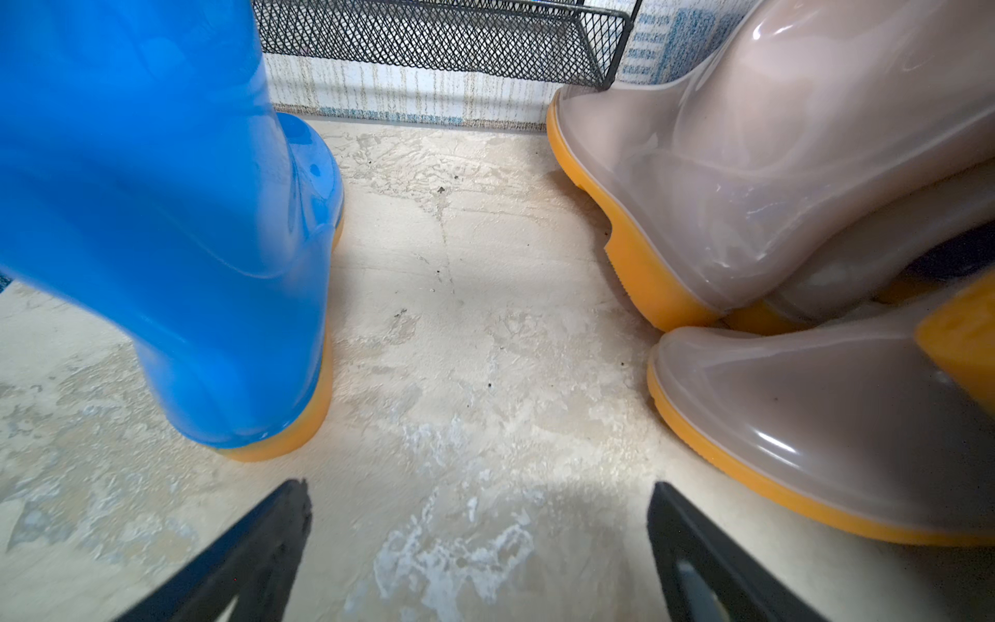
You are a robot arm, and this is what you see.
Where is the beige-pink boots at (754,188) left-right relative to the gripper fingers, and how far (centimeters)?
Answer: Right: 12.7 cm.
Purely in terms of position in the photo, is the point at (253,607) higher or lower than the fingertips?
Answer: Lower.
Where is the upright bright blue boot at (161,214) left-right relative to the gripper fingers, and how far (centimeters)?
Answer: Left: 7.1 cm.
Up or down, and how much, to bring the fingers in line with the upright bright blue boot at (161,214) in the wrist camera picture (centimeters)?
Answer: Up: 7.0 cm.
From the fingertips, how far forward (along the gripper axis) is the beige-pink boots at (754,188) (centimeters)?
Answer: Roughly 10.3 cm.
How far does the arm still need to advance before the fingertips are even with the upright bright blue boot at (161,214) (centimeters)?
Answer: Roughly 1.5 cm.
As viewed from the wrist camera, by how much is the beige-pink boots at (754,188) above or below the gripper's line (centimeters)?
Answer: Up: 5.9 cm.
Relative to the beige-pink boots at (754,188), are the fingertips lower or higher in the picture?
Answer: Lower.
